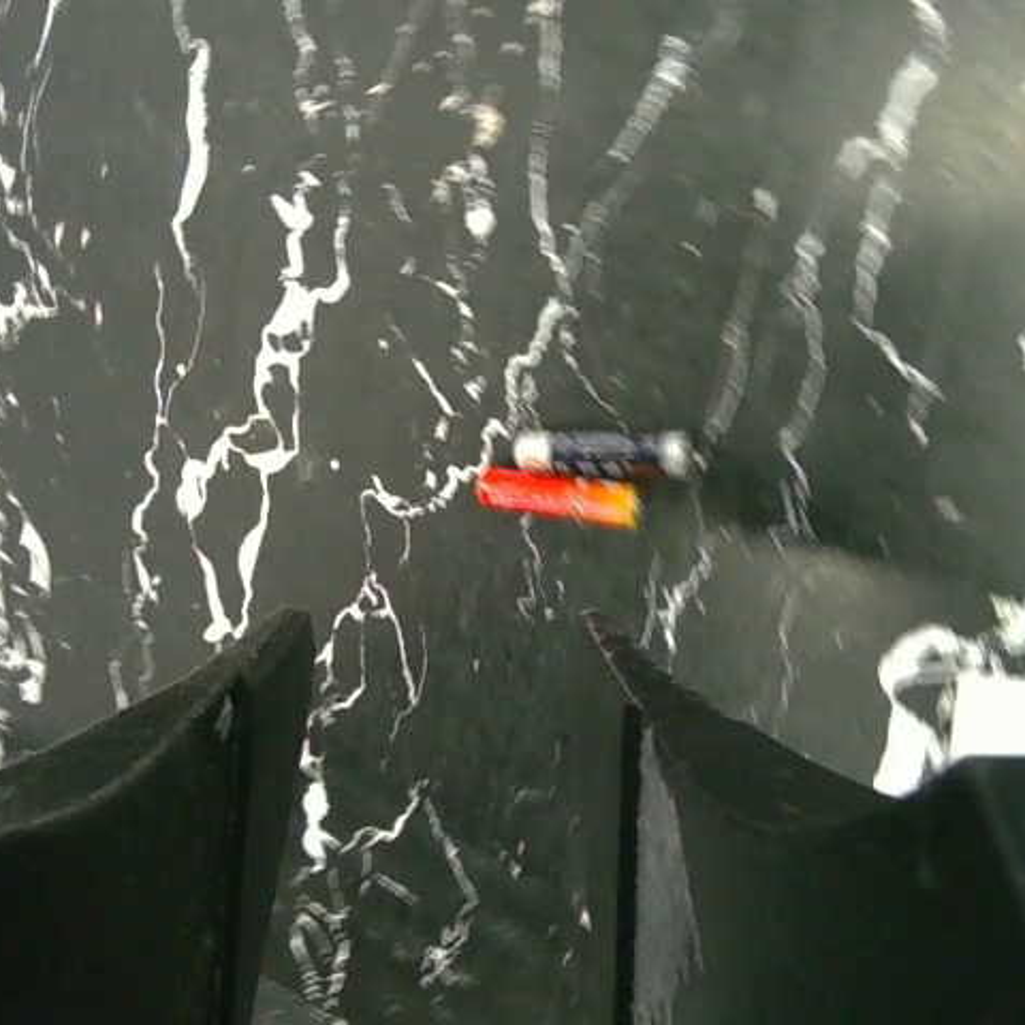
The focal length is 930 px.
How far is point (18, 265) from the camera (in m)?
0.31
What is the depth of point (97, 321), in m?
0.30
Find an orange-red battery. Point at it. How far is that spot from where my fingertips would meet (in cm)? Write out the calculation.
Where the fingertips would meet: pixel (433, 632), depth ≈ 14.9 cm
Orange-red battery: pixel (509, 490), depth ≈ 23.5 cm
Forward = object depth - fingertip depth = 23.5 - 14.9 = 8.6 cm
Right of the fingertips ≈ 1.5 cm
Down from the fingertips ≈ -2.6 cm
Total distance = √(forward² + right² + down²) = √(8.6² + 1.5² + (-2.6)²) = 9.1 cm
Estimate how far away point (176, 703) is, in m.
0.10
